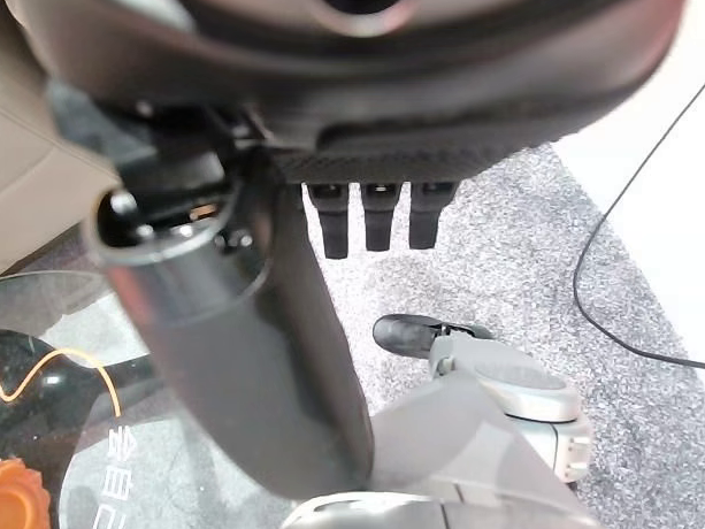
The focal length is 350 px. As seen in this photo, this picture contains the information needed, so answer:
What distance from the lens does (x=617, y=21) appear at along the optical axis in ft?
0.139

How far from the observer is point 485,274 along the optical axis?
1.818 ft

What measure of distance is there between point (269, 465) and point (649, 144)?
700 millimetres

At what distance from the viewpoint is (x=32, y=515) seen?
0.237m

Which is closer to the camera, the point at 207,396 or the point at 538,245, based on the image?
the point at 207,396

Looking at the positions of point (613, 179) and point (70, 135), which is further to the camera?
point (613, 179)

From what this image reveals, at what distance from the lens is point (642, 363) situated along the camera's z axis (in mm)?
480

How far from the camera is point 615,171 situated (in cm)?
54.4

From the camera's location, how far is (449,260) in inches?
22.48

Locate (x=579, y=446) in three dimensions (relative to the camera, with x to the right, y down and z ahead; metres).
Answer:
(0.144, 0.116, 0.217)

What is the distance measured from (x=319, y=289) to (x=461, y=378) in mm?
153

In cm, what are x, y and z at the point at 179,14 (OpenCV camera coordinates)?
(-1.9, -2.7, 3.8)

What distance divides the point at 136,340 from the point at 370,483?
0.932 feet

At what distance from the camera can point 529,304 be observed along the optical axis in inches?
20.90

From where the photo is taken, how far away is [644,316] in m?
0.494

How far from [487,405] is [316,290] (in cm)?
12.1

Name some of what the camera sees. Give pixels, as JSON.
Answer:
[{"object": "glass table", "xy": [119, 453]}, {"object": "pineapple", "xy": [8, 511]}]
